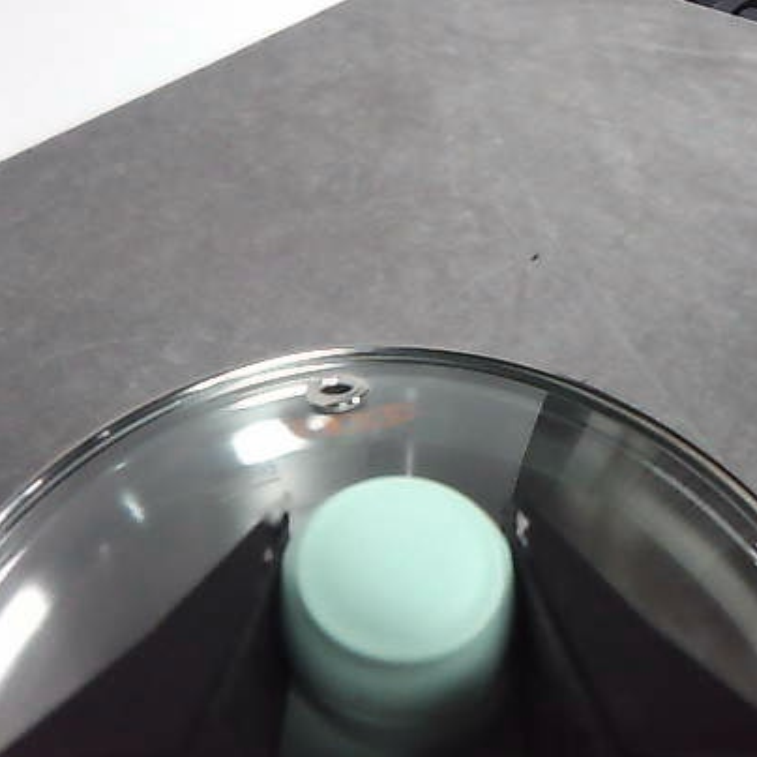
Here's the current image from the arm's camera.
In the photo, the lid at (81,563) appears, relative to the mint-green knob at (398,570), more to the left.
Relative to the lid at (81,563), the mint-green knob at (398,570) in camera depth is closer.
